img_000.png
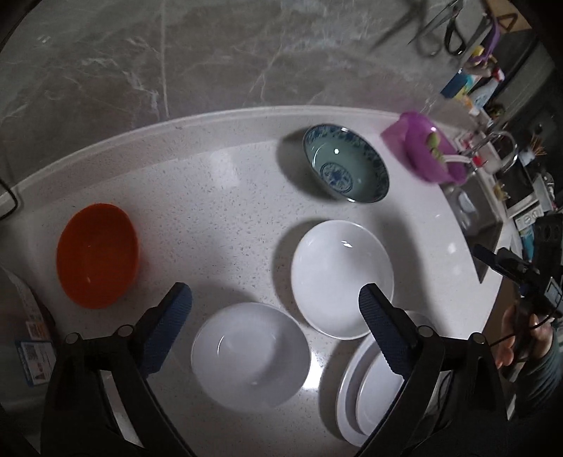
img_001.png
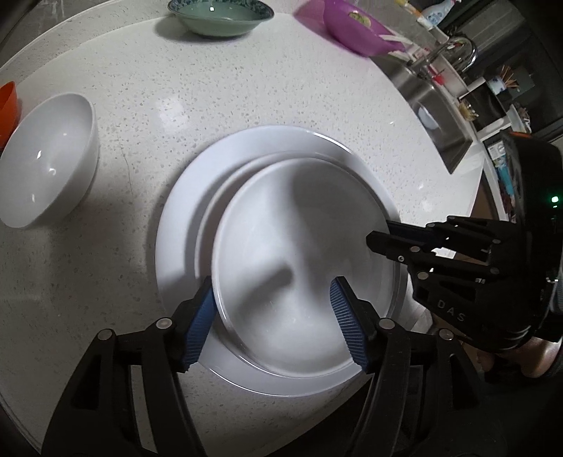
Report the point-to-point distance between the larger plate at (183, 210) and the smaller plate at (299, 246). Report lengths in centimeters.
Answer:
9.5 cm.
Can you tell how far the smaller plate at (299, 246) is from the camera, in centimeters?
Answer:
17.6 cm.
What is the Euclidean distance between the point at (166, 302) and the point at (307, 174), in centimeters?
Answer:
14.0 cm.
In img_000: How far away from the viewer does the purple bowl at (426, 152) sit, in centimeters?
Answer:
38.9 cm.
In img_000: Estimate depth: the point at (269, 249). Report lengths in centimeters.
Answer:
25.5 cm.
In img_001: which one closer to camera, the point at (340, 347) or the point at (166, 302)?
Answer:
The point at (166, 302).
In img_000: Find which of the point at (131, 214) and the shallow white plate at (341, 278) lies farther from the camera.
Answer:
The shallow white plate at (341, 278).
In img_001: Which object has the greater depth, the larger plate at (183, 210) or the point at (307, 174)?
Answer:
The point at (307, 174).
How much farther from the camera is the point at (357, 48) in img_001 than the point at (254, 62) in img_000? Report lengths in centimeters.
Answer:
12.7 cm.
